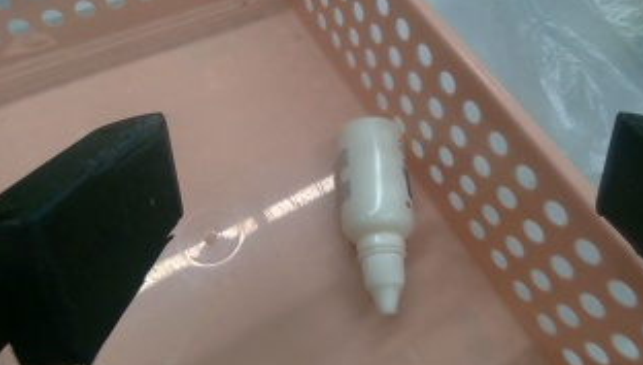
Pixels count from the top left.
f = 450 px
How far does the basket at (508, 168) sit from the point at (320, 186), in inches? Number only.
3.6
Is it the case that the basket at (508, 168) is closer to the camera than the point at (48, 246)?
nope
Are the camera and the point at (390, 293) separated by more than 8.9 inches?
nope
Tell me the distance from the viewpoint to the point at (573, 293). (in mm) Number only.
147
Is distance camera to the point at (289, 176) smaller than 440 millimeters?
yep
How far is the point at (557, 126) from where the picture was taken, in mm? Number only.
231
